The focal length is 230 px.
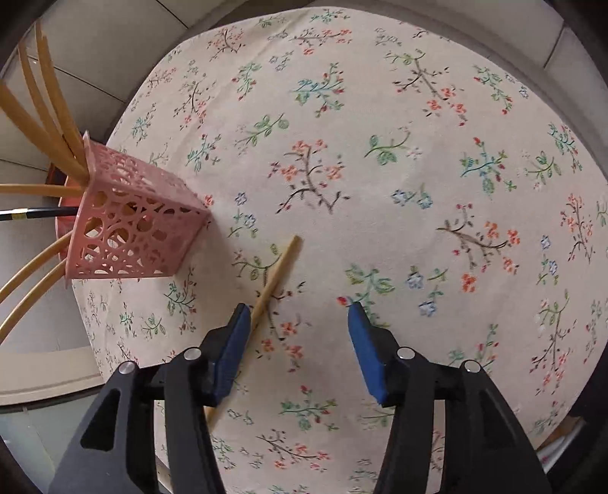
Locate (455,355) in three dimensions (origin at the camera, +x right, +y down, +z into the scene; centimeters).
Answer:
(9.4, 6.3, 10.8)

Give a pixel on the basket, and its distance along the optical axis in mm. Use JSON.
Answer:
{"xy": [132, 228], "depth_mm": 117}

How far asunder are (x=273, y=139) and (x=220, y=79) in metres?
0.116

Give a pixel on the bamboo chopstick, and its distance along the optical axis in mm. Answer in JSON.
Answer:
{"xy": [272, 285], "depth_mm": 146}

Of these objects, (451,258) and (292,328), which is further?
(292,328)

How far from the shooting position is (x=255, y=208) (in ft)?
0.512

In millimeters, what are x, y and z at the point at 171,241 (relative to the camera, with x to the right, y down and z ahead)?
(-94, -7, 155)

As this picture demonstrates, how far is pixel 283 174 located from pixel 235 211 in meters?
0.043

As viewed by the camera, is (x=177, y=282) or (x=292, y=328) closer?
(x=292, y=328)

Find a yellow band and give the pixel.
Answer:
(18, 215)

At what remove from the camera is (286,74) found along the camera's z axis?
15.7 centimetres

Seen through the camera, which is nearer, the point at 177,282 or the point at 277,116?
the point at 277,116

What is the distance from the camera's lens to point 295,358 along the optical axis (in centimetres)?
14.0

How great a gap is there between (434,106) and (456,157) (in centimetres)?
4.2

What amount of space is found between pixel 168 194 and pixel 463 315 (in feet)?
0.650

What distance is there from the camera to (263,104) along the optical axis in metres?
0.161

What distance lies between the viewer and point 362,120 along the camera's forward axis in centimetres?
13.5

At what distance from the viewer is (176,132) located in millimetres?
192

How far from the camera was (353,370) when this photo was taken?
12.8 cm

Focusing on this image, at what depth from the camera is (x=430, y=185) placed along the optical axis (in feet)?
0.393
